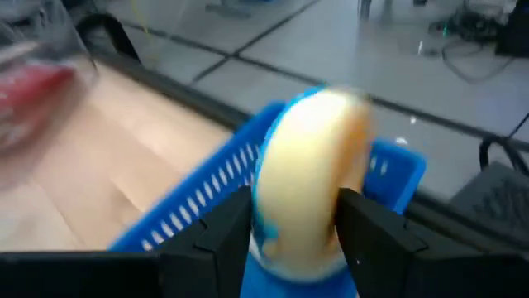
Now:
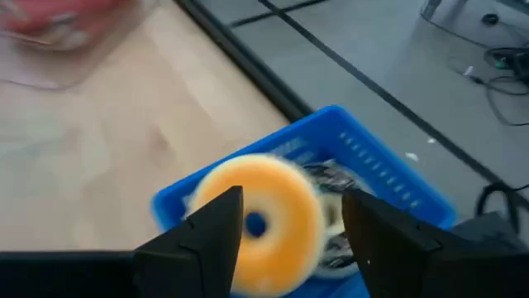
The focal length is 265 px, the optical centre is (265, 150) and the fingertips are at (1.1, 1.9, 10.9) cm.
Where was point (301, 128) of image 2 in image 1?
[249, 134]
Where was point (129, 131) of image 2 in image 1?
[87, 201]
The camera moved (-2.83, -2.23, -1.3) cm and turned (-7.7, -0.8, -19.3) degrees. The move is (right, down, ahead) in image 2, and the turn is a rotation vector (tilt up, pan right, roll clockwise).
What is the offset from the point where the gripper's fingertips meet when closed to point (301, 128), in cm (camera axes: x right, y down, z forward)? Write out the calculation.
In image 1: (249, 134)
Lens distortion: small
Without the rotation = (249, 134) rotated by (7.7, 0.8, 19.3) degrees = (265, 95)
Disparity in x = 265 - 301 = -36 px
Pixels from centre = 265 - 265 = 0 px
Depth = (focal length · move right - pixels from centre · move ahead) / disparity = (265 · (-2.83) - 0 · (-1.3)) / (-36) = (-749.95 - 0) / (-36) = -749.95 / (-36) = 20.8 cm
Right of the camera = (x - centre x) · depth / focal length = (301 - 265) · 20.8 / 265 = 2.8 cm
Down from the camera = (y - centre y) · depth / focal length = (128 - 150) · 20.8 / 265 = -1.7 cm
Offset = (right, down, depth) - fingertips = (2.8, -1.7, 20.8) - (1.1, 1.9, 10.9) = (1.7, -3.6, 9.9) cm
Between the fingers? no
